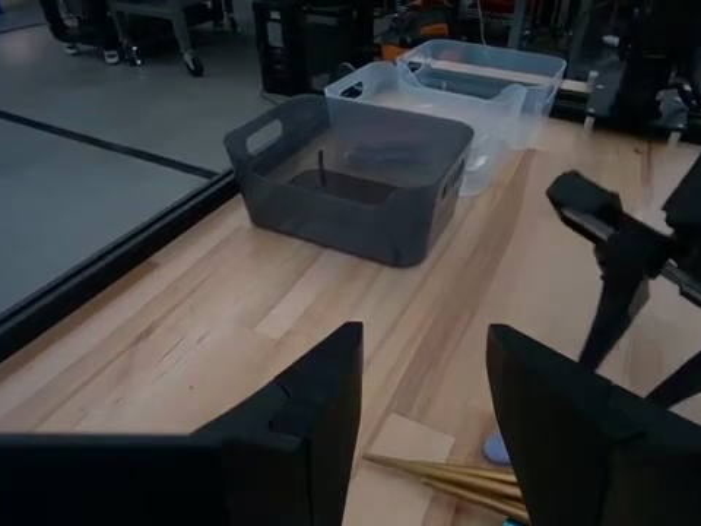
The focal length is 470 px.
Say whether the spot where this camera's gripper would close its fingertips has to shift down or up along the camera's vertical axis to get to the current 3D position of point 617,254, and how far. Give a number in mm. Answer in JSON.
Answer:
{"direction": "up", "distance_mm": 24}

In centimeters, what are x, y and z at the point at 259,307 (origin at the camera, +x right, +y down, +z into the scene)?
(-6.9, 3.4, 36.8)

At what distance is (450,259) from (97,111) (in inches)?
123.82

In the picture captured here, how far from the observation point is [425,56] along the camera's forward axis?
704 millimetres

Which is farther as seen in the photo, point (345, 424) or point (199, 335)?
point (199, 335)

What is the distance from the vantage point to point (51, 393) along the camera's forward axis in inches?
12.29

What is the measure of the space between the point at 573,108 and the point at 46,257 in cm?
187.0

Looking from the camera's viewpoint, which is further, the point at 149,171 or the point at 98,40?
the point at 98,40

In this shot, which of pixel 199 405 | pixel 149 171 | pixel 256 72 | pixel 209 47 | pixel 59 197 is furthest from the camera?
pixel 209 47

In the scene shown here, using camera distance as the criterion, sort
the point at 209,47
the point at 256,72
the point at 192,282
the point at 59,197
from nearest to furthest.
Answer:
1. the point at 192,282
2. the point at 59,197
3. the point at 256,72
4. the point at 209,47

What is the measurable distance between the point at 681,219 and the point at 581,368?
146 mm

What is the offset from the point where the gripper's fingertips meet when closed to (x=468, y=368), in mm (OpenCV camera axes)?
(61, 52, 207)

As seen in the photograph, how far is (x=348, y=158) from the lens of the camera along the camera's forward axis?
0.518 meters

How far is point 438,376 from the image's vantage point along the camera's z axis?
1.019 feet

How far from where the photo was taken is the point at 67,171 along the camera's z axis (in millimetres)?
2361

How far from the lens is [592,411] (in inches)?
2.46

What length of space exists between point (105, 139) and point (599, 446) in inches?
117.48

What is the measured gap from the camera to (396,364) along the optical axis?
32.0 cm

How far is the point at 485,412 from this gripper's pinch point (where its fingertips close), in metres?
0.205

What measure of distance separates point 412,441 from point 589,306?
18.6 cm

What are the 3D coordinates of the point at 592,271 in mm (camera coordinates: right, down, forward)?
(208, 7, 389)

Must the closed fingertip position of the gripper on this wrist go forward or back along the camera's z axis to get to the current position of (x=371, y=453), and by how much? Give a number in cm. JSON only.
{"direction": "forward", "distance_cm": 16.2}

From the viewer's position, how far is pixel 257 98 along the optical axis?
121.36 inches

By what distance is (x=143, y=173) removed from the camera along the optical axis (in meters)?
2.331

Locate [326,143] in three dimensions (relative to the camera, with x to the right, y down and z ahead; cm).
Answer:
(-2.5, -13.0, 52.4)

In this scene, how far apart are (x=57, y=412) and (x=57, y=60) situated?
432.1cm
